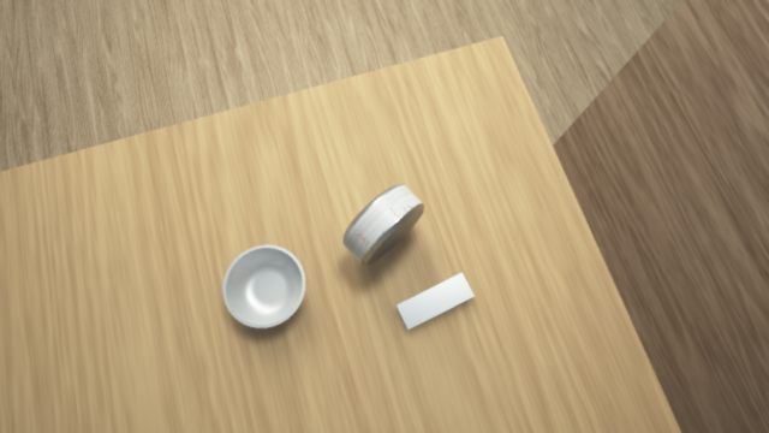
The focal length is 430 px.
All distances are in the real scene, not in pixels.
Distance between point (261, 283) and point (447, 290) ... 19.5 cm
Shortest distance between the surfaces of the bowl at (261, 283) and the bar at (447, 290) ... 9.4 cm
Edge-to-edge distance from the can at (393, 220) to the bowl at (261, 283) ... 4.8 cm
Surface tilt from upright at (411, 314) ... 90°
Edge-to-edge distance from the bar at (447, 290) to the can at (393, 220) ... 4.9 cm
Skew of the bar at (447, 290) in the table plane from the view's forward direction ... 64°
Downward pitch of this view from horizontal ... 75°
